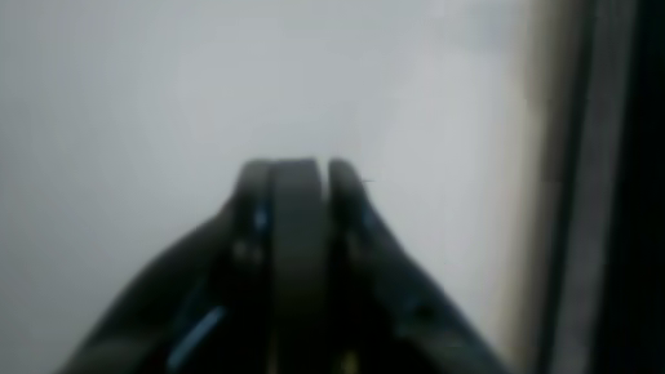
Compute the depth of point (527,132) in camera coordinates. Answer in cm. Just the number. 18.6
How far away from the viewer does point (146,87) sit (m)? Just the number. 0.196
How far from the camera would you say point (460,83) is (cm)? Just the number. 19.1
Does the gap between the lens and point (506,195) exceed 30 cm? No
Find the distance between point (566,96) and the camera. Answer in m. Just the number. 0.188
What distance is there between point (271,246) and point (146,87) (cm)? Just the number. 11.3
